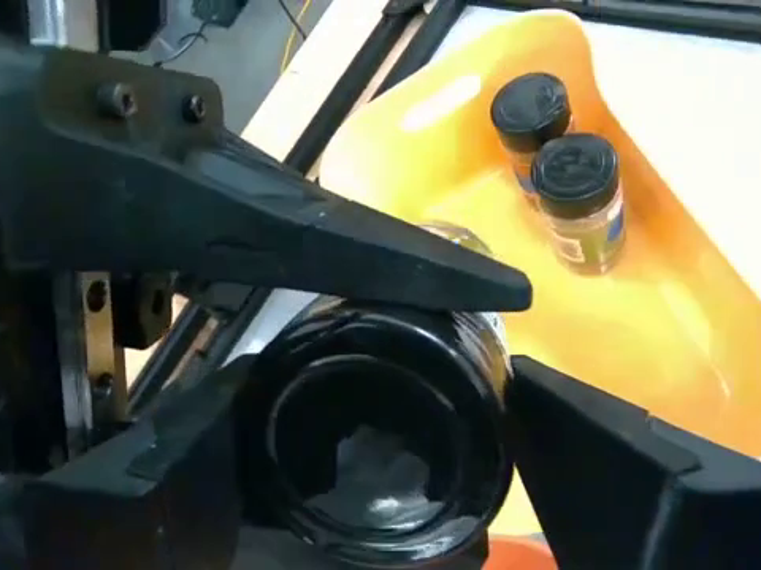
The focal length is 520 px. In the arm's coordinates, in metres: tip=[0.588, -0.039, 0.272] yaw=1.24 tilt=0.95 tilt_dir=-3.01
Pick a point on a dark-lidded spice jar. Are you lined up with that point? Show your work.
Dark-lidded spice jar: pixel (368, 417)
Spot straight below the gripper: (387, 373)
Gap right in the picture ~ 0.008 m (measured parallel to the ground, though from here the point appears left of the landing spot)
Gap up in the picture ~ -0.014 m
Picture right, in the arm's axes = (cos(yaw), sin(yaw)) = (cos(1.24), sin(1.24)) = (0.325, 0.946)
Picture up, in the arm's axes = (-sin(yaw), cos(yaw)) = (-0.946, 0.325)
Move = gap right * picture right + gap up * picture up = 0.008 * (0.325, 0.946) + (-0.014) * (-0.946, 0.325) = (0.016, 0.003) m
New position = tip + move = (0.588, -0.039) + (0.016, 0.003) = (0.604, -0.036) m
Distance to move = sqrt(0.016**2 + 0.003**2) = 0.016 m
Lined up (within 0.02 m)? 0.016 < 0.02, so yes
